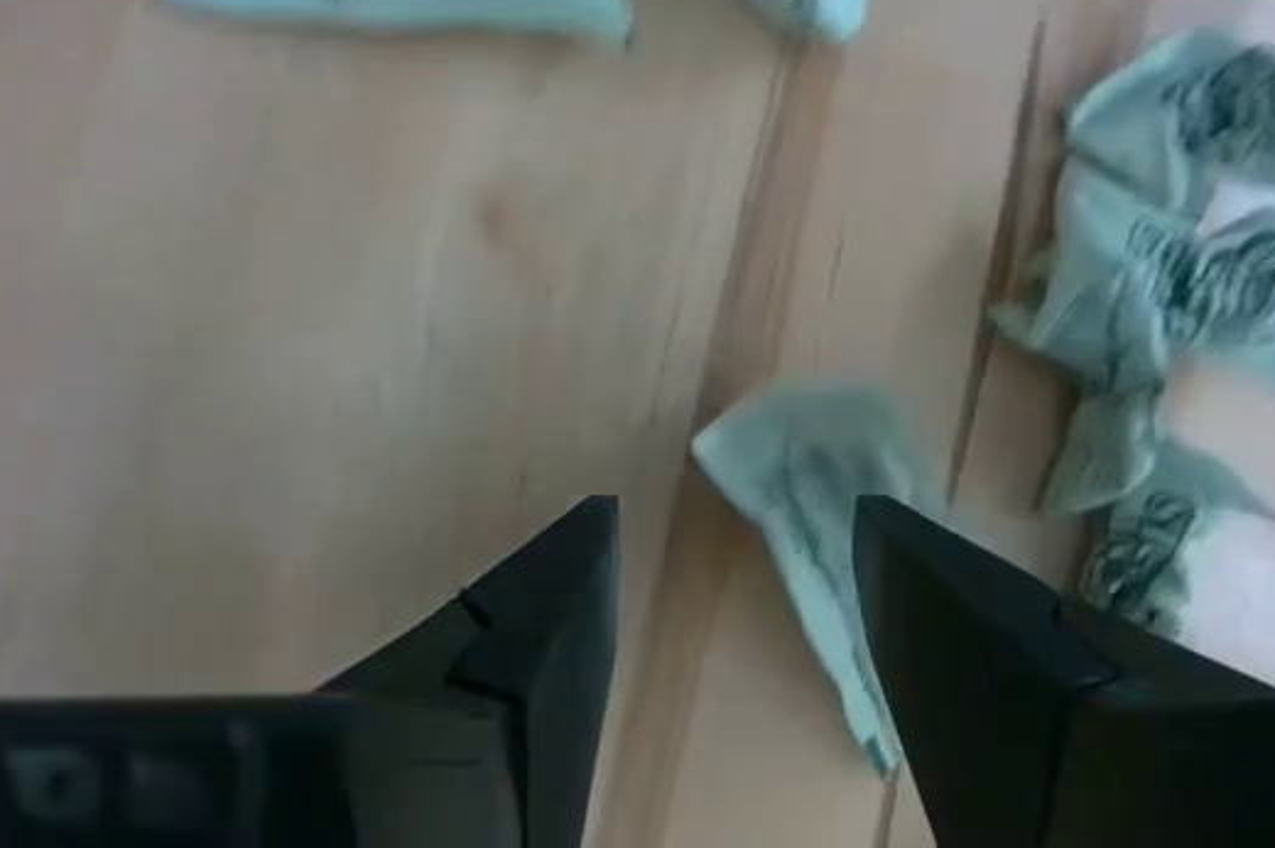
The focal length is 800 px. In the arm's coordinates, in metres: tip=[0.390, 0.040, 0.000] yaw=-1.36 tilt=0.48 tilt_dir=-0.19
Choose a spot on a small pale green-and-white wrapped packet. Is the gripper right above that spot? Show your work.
Small pale green-and-white wrapped packet: at (812, 511)
Spot straight below the gripper: (750, 535)
Gap right in the image ≈ 0.009 m
Gap up in the image ≈ 0.003 m
Image right, in the arm's axes = (cos(yaw), sin(yaw)) = (cos(-1.36), sin(-1.36)) = (0.209, -0.978)
Image up, in the arm's axes = (-sin(yaw), cos(yaw)) = (0.978, 0.209)
Move = gap right × image right + gap up × image up = 0.009 × (0.209, -0.978) + 0.003 × (0.978, 0.209) = (0.005, -0.008) m
Goal = tip + move = (0.390, 0.040) + (0.005, -0.008) = (0.395, 0.032) m
Distance to move = √(0.005² + (-0.008)²) = 0.009 m
Lined up (within 0.02 m)? 0.009 < 0.02, so yes
